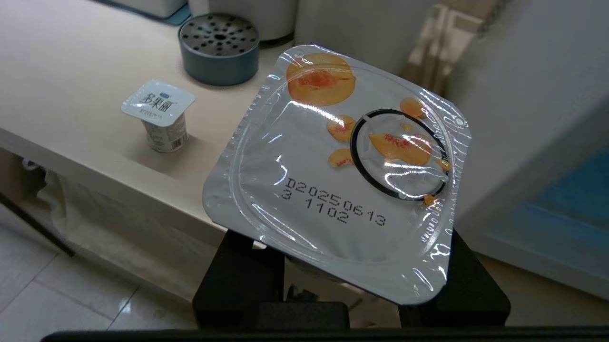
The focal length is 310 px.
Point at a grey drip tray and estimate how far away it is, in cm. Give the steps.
Pixel: (220, 47)
Edge pixels: (181, 49), (259, 49)
Span in pixels = 259 - 181 = 78 px
Real span ≈ 11.3 cm
Depth = focal length · real span / span in pixels = 310 · 11.3 / 78 = 44.9 cm
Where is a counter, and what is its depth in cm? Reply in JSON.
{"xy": [72, 71], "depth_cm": 44.1}
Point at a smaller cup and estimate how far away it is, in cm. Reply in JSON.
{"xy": [159, 116], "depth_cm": 34.3}
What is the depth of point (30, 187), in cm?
82.2
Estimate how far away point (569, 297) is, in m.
0.362
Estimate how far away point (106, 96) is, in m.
0.425
